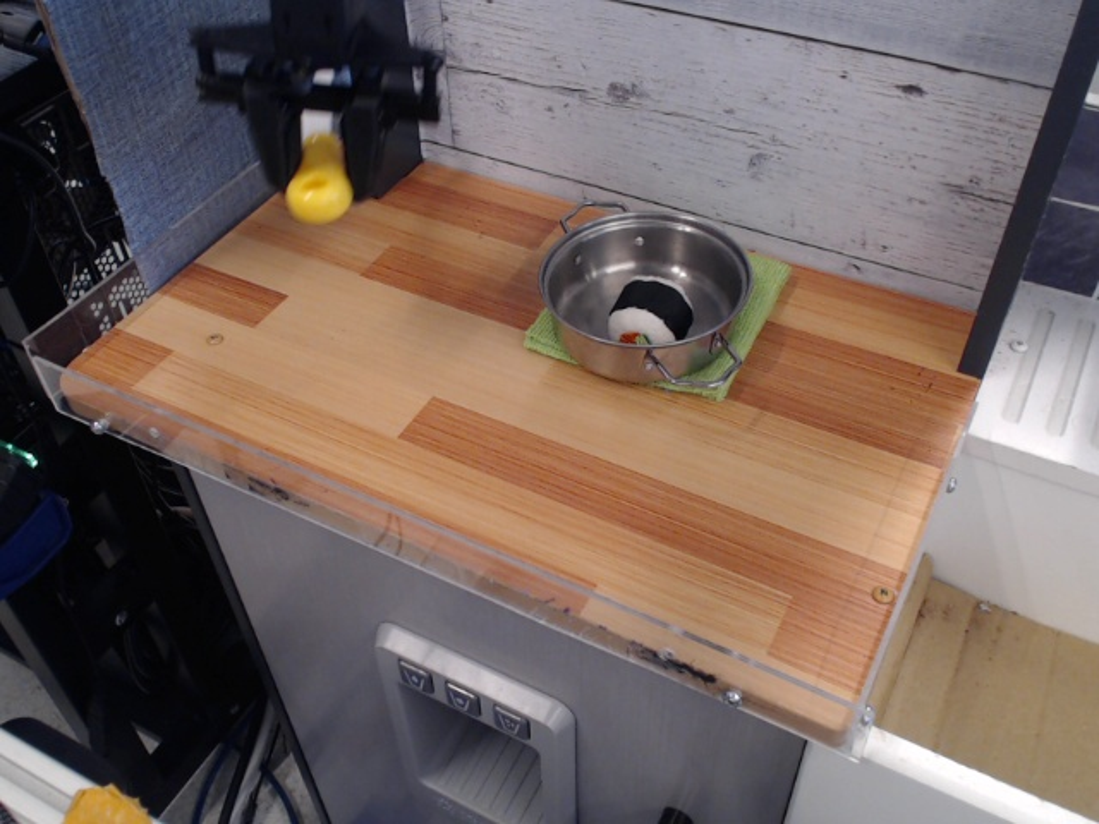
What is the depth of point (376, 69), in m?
0.420
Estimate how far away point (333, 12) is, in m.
0.403
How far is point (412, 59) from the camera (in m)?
0.423
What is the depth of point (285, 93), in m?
0.435
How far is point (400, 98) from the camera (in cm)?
43.6
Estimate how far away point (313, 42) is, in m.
0.412
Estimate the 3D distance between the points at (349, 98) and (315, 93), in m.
0.014
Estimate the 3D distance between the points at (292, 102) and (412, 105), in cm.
5.1
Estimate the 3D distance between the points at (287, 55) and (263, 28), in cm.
2.7
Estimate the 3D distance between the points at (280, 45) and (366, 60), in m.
0.034
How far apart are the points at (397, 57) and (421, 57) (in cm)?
1.0
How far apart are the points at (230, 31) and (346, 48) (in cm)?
5.3
